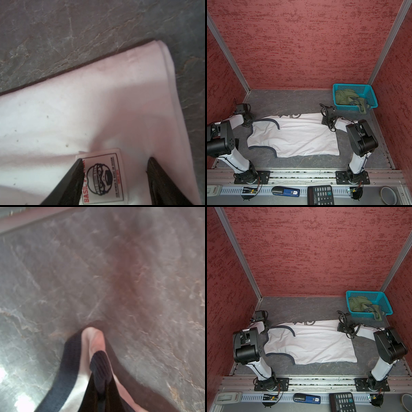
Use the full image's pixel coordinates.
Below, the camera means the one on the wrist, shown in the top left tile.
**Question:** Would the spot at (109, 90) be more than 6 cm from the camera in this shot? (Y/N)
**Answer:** Y

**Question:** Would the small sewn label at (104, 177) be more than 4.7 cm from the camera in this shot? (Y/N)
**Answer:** Y

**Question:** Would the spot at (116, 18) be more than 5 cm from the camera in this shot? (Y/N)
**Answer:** Y

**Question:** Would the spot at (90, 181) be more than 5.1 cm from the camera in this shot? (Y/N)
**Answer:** Y

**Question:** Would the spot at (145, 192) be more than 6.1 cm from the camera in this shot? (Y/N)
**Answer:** Y

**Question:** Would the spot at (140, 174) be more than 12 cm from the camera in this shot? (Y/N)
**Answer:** N

